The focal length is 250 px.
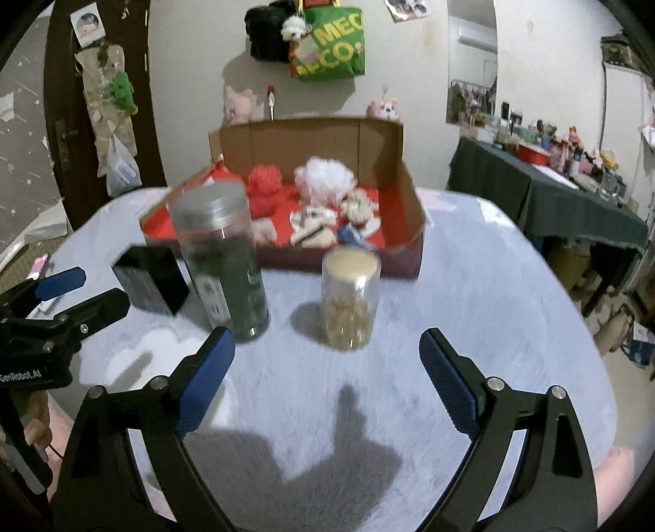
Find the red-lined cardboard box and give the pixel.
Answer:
[411, 192]

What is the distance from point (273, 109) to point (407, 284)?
120.7 centimetres

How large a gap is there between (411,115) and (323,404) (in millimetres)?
1328

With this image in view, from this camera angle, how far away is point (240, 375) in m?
0.181

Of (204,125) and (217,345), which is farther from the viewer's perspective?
(204,125)

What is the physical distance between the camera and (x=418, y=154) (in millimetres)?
1204

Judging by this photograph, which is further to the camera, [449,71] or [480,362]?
[449,71]

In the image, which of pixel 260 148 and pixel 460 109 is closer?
pixel 260 148

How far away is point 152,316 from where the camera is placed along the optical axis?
22.5cm

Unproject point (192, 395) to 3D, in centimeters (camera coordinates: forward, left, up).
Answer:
(6.8, 4.5, -4.6)

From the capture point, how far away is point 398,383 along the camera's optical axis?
0.171 m

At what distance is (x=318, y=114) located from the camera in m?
1.149

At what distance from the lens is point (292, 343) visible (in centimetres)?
20.6

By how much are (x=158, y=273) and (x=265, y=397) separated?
15.0cm

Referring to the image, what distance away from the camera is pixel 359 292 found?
6.51 inches

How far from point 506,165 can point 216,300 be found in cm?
97.2

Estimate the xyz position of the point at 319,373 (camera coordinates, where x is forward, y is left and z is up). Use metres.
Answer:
(0.183, 0.005, -0.087)

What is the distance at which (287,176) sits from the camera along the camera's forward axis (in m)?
0.479
